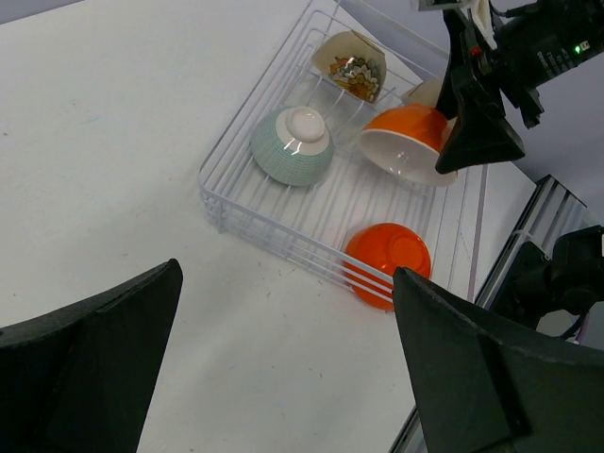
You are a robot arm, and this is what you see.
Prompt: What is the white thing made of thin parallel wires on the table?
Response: a wire dish rack

Prompt: For this image, determine the depth of the pale mint bowl @ (293, 143).
Response: roughly 441 millimetres

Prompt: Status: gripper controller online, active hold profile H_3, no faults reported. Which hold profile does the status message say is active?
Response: H_3

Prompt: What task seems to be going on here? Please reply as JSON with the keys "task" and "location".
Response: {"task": "placing or removing bowls", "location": "white wire rack"}

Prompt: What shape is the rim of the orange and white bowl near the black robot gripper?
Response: round

Prompt: How broad is the pale mint bowl @ (293, 143)?
Response: roughly 101 millimetres

